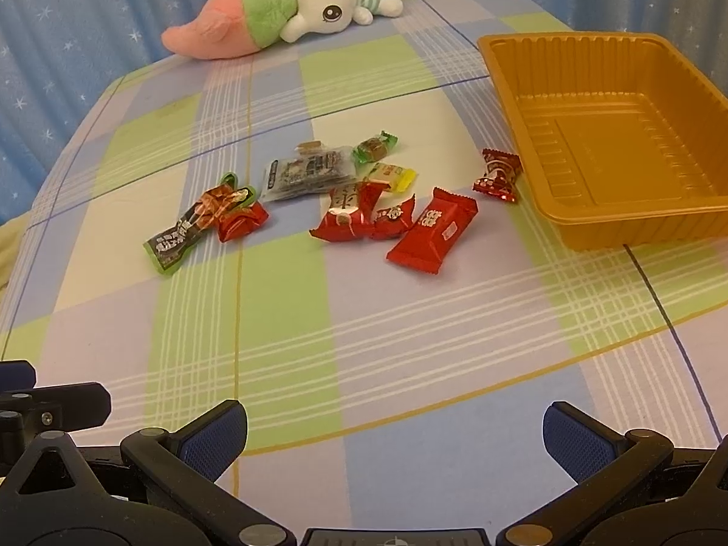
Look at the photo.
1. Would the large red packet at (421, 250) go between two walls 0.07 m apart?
Yes
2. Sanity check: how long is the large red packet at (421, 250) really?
Roughly 0.064 m
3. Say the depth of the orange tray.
Roughly 0.366 m
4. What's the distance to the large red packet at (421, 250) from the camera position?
Roughly 0.311 m
